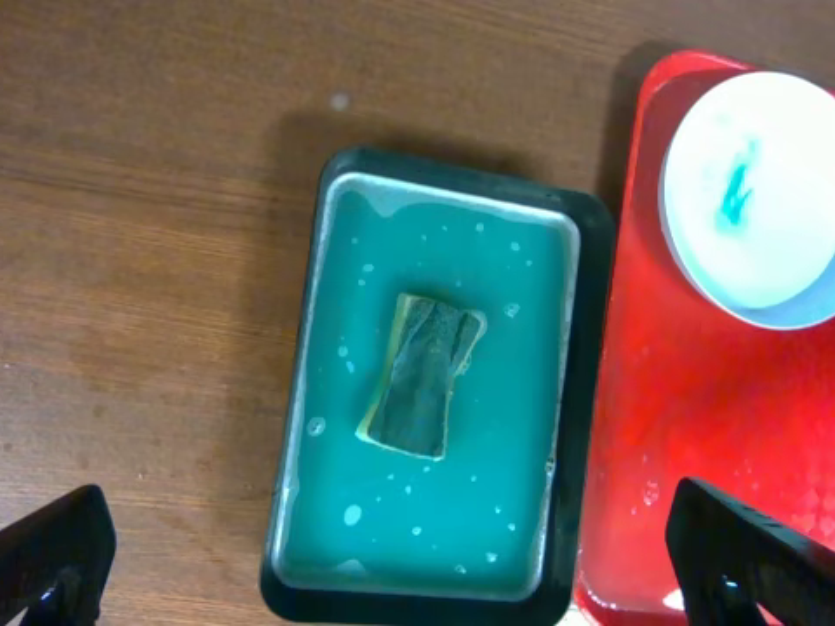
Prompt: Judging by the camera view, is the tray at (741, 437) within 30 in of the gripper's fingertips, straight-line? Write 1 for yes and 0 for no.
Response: 1

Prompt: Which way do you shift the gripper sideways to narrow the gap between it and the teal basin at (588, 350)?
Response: right

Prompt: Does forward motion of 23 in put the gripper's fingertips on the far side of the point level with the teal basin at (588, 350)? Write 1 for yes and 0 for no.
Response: 1

